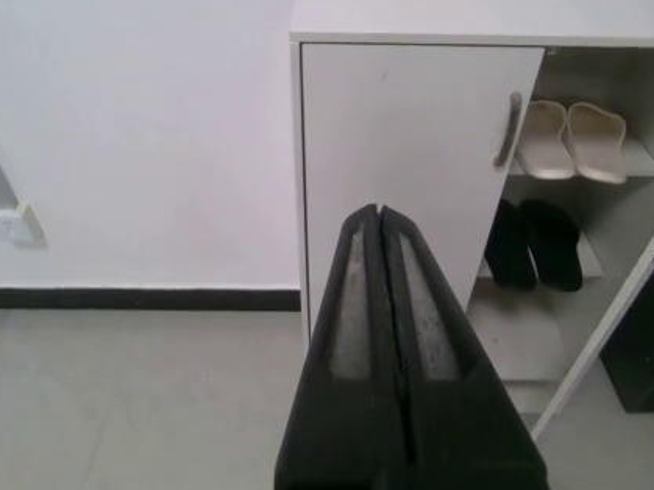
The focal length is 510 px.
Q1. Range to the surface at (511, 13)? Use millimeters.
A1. About 524 mm

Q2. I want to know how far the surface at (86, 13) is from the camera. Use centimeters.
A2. About 73.9 cm

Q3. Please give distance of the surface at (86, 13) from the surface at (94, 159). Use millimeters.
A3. About 263 mm

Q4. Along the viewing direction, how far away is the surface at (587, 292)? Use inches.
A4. About 34.4 in

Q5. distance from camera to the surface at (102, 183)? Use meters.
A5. About 0.953 m

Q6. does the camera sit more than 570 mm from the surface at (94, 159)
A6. Yes

